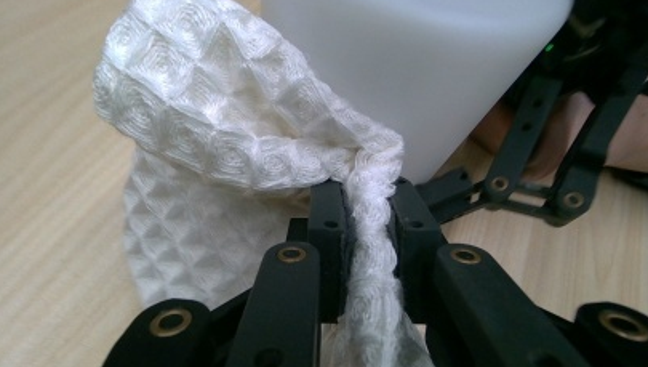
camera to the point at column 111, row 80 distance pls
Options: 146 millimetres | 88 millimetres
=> 88 millimetres
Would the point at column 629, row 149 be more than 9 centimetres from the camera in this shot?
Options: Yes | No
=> Yes
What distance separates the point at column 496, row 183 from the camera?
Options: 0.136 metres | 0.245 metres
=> 0.136 metres
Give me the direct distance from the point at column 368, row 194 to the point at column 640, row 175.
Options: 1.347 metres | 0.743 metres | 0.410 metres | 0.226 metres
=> 0.226 metres
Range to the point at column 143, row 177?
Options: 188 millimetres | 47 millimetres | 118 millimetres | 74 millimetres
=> 118 millimetres
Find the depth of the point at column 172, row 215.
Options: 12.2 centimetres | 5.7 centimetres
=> 12.2 centimetres
